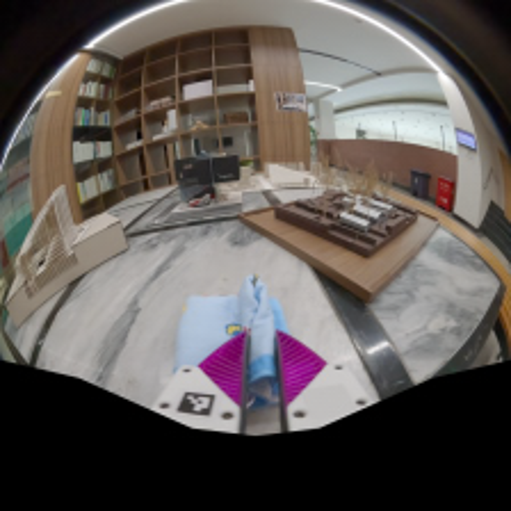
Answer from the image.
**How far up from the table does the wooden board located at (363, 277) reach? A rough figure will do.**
Around 2 centimetres.

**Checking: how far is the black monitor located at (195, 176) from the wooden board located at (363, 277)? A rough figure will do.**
Around 76 centimetres.

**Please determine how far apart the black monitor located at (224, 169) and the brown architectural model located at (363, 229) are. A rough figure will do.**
Around 51 centimetres.

